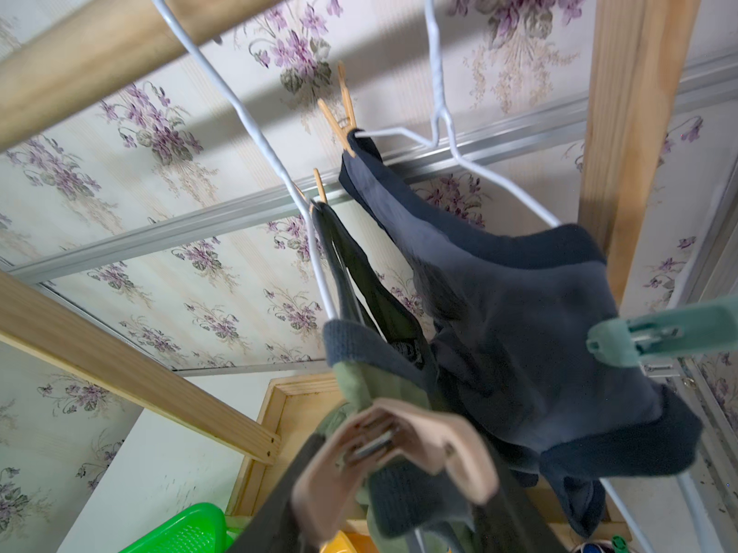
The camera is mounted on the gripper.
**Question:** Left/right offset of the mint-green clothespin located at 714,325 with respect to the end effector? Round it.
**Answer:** Right 0.09 m

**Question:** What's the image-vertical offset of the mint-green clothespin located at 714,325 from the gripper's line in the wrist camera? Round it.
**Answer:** Up 0.04 m

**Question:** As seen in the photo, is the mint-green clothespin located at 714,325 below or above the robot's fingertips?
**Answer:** Above

